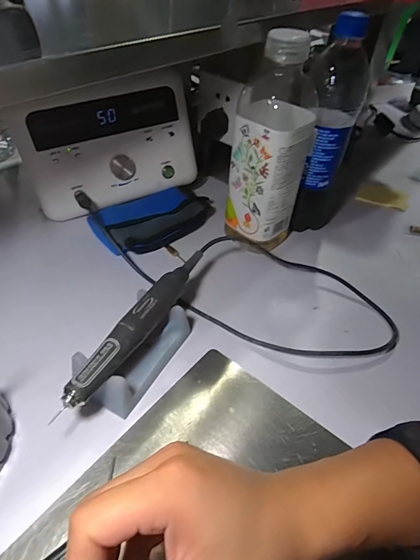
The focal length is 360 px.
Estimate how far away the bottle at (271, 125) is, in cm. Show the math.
Edge pixels: (288, 28), (262, 246)
Physical size ≈ 25.2 cm
Size in pixels = √((288 − 262)² + (246 − 28)²) = 220 px
Depth = focal length × physical size ÷ size in pixels = 360 × 25.2 ÷ 220 = 41.2 cm
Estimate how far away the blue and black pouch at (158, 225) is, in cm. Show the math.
Edge pixels: (96, 238), (211, 203)
Physical size ≈ 15.9 cm
Size in pixels = √((211 − 96)² + (238 − 203)²) = 120 px
Depth = focal length × physical size ÷ size in pixels = 360 × 15.9 ÷ 120 = 47.7 cm
